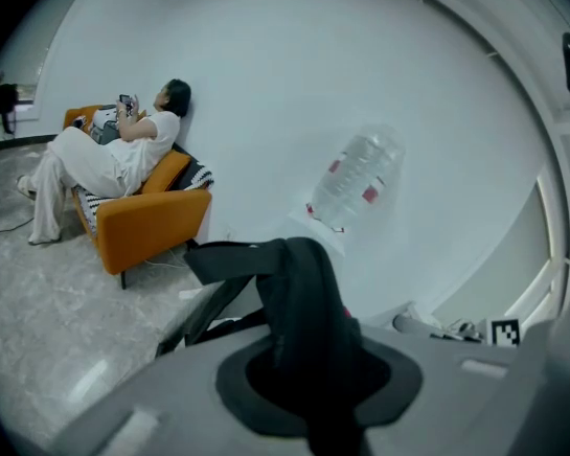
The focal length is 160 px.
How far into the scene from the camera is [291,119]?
0.776m

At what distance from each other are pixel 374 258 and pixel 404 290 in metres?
0.340

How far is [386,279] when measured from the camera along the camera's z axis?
837mm

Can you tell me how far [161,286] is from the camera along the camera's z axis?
0.835 m

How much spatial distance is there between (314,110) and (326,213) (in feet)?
1.885

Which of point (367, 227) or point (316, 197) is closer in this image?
point (316, 197)

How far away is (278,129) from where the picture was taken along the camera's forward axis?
31.63 inches

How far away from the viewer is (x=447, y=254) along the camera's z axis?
0.686 m

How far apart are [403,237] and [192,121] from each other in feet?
4.981

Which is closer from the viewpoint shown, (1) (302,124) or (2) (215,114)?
(1) (302,124)

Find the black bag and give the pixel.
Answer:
(303, 290)

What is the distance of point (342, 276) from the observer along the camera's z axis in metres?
0.909

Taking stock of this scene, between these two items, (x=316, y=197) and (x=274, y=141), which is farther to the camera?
(x=274, y=141)

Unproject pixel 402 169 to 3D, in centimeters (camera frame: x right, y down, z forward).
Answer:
(60.4, -32.2, 68.2)

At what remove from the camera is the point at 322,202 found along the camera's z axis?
64.1 centimetres

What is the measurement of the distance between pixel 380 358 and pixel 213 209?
1114 mm

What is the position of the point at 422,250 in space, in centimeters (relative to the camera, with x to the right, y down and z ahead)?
(81.6, 12.1, 73.5)

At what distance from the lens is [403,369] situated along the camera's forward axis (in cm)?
4.7
